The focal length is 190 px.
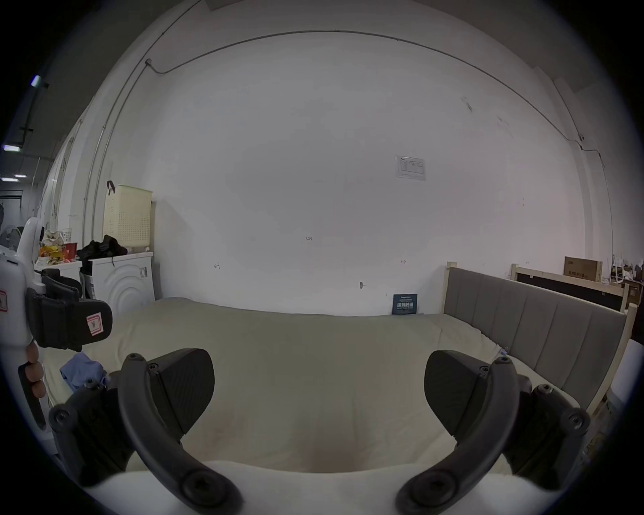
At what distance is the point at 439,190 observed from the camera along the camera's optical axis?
1116 millimetres

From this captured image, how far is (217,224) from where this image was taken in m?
1.179

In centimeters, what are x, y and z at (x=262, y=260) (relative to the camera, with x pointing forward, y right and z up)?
(118.2, -38.1, -1.8)

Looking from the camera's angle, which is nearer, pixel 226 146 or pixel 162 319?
pixel 162 319

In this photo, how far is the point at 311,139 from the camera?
111.8cm

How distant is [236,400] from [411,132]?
1711mm

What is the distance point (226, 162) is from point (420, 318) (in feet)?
5.440

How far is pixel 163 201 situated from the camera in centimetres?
118.1

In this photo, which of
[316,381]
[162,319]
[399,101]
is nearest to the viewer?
[316,381]

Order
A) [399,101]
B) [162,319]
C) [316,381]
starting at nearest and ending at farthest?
[316,381] < [162,319] < [399,101]

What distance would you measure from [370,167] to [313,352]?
3.632 feet

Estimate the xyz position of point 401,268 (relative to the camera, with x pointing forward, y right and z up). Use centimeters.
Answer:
(115.8, 50.9, -6.5)

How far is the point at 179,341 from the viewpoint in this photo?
0.621 metres

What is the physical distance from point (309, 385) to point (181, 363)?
0.566m

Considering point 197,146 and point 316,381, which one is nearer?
point 316,381

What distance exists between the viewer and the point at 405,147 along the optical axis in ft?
3.613

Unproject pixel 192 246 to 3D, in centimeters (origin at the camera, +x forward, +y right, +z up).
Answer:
(119.6, -95.1, 8.1)

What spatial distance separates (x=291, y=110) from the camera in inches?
43.24

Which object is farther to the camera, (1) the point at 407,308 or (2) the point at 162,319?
(1) the point at 407,308

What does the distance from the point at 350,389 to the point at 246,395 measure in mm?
304

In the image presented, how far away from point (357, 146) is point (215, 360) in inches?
54.70

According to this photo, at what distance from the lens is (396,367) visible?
1.883ft

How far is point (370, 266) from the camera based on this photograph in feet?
3.820
